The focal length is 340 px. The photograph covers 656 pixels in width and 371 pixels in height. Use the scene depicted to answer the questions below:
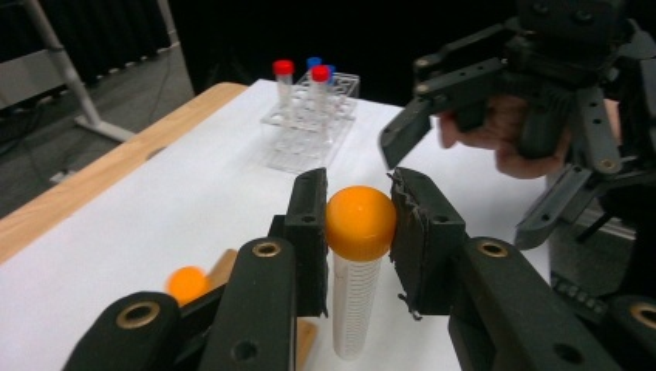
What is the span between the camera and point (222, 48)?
55.75 inches

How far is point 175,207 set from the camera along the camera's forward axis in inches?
15.53

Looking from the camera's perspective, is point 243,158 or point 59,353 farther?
point 243,158

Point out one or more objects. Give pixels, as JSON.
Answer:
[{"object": "orange-capped tube", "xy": [356, 274]}]

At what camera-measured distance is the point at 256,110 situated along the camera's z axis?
0.566 meters

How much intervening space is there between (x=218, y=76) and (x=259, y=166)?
1.219m

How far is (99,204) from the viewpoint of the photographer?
0.399 m

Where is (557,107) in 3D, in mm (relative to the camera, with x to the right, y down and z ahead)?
(126, -43, 183)

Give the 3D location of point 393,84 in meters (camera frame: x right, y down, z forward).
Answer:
(0.195, -0.302, 0.994)

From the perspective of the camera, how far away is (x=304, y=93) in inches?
18.29

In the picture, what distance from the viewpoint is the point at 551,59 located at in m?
0.175

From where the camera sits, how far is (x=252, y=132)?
51.4 centimetres

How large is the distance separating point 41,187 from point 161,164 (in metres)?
1.304

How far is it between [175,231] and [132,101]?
6.176ft

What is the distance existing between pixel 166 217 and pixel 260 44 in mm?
1048

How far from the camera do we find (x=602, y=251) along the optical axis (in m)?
1.154

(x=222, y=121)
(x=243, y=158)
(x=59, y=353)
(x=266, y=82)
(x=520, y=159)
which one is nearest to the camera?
(x=520, y=159)

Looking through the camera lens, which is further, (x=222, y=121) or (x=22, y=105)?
(x=22, y=105)
